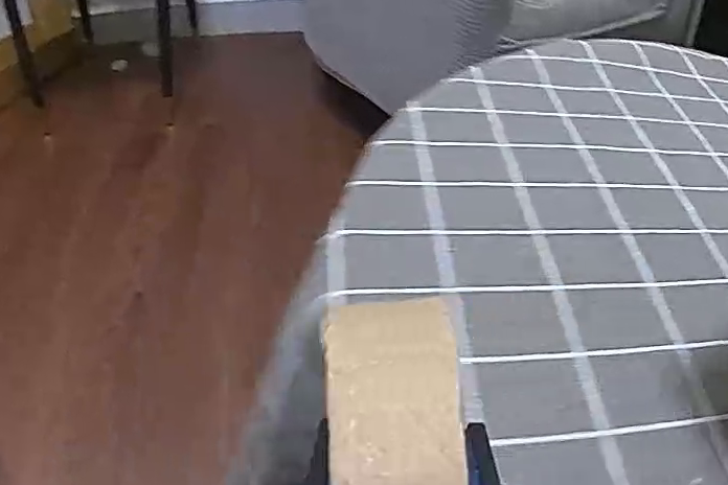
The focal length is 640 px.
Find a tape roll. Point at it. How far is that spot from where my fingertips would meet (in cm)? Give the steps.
Where the fingertips would meet: at (399, 445), depth ≈ 13.1 cm
Tape roll: at (391, 358), depth ≈ 10.3 cm
Ahead = object depth - fingertip depth = 10.3 - 13.1 = -2.8 cm
Right of the fingertips ≈ -0.1 cm
Down from the fingertips ≈ -2.2 cm
Straight-line distance = √(ahead² + right² + down²) = √((-2.8)² + (-0.1)² + (-2.2)²) = 3.6 cm
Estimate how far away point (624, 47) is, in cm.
40.0
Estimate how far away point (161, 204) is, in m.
1.082
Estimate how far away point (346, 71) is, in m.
1.157
